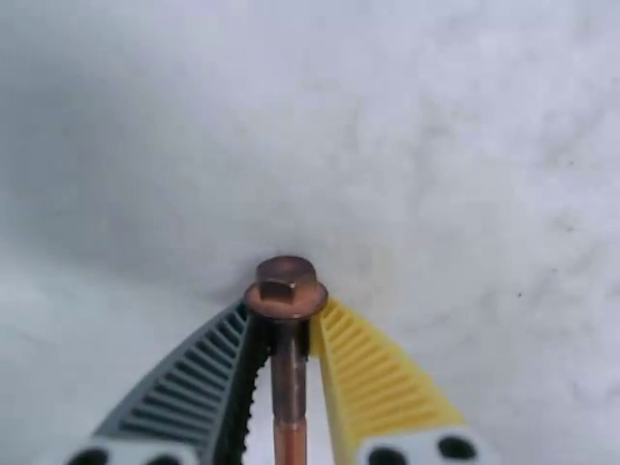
The copper bolt near [284, 291] nearer to the lens than point [181, 320]? Write 1 for yes and 0 for no. Answer: 1
Tell me the distance from the viewpoint to point [383, 371]. Answer in a sentence. Answer: In this image, the depth of point [383, 371] is roughly 96 millimetres.
Point [463, 397] closer than 400 millimetres to the lens? Write 1 for yes and 0 for no. Answer: 1
Ranking point [357, 420] and point [108, 396] by distance from the camera, which comes out farther? Answer in a sentence. Answer: Comparing point [108, 396] and point [357, 420], the more distant object is point [108, 396].
Let me know the depth of point [341, 129]. Answer in a sentence. Answer: Point [341, 129] sits 96 millimetres from the camera.
